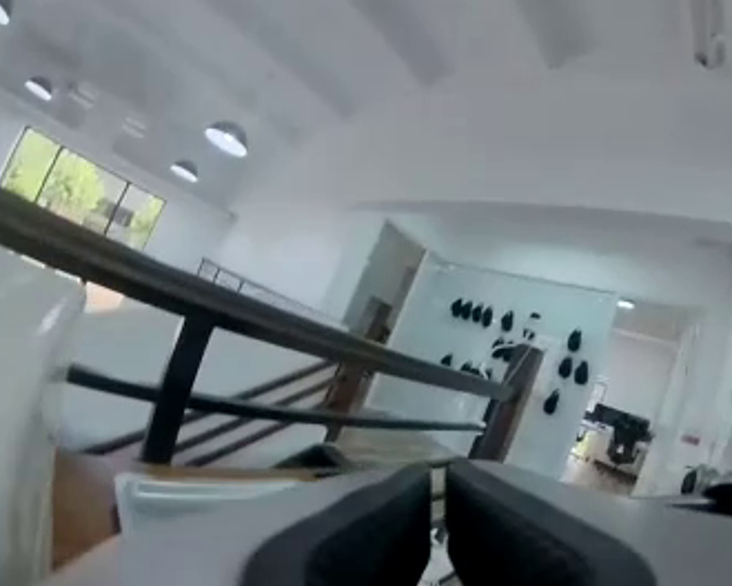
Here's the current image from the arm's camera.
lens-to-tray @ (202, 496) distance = 44 cm
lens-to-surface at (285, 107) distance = 425 cm
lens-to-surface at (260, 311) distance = 70 cm
